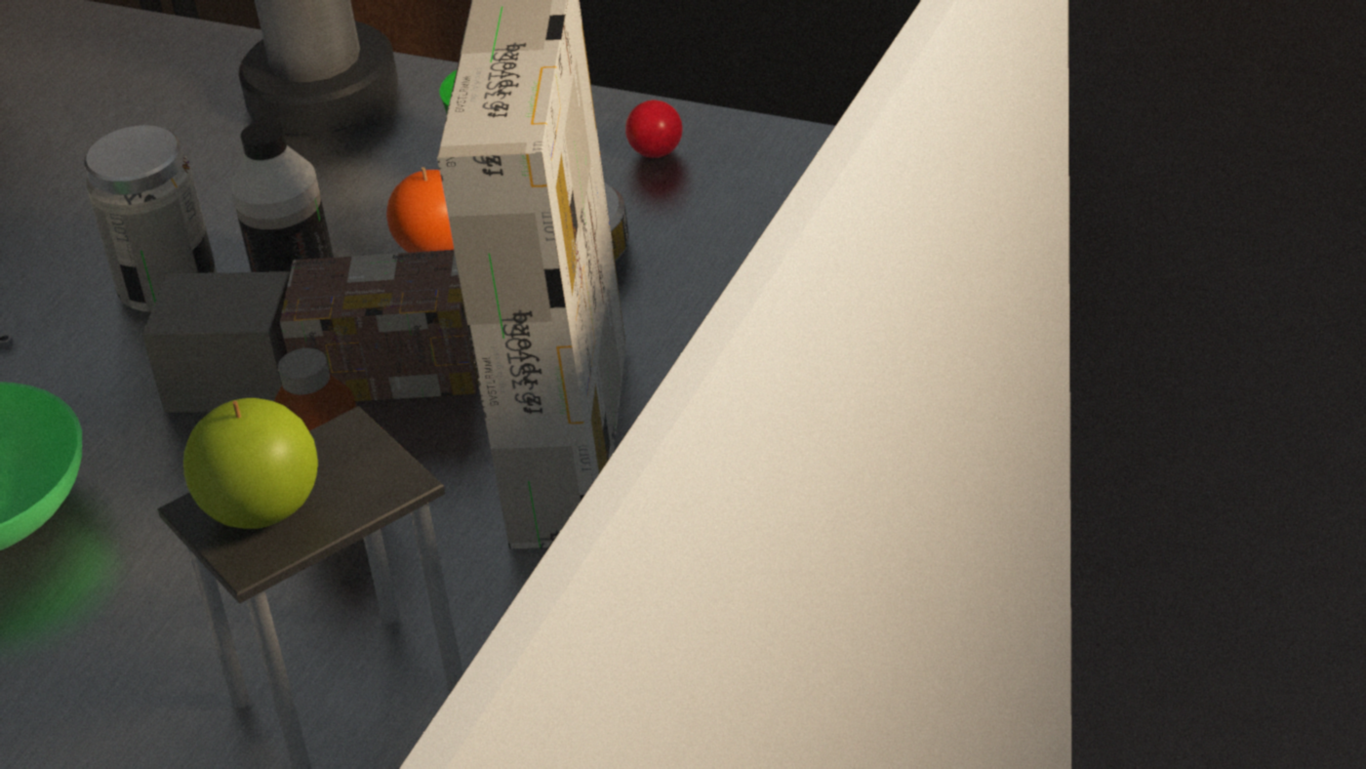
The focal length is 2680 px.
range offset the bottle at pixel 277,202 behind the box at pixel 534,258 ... 1.0 ft
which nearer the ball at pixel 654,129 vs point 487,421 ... point 487,421
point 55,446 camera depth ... 5.8 ft
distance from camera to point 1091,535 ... 9.6 ft
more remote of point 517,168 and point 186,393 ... point 186,393
